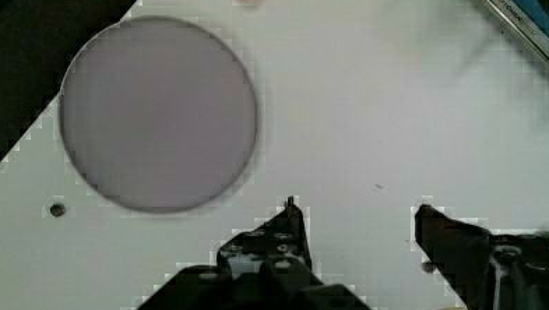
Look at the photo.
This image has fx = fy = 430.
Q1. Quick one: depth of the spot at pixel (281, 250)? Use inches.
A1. about 4.9 in

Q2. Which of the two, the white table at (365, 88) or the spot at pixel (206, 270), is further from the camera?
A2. the white table at (365, 88)

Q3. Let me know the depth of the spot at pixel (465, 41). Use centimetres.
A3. about 53.4 cm

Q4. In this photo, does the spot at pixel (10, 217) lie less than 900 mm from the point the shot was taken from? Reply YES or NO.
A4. YES

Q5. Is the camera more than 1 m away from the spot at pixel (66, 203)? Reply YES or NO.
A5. NO

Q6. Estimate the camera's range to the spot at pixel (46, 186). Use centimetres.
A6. about 52.2 cm

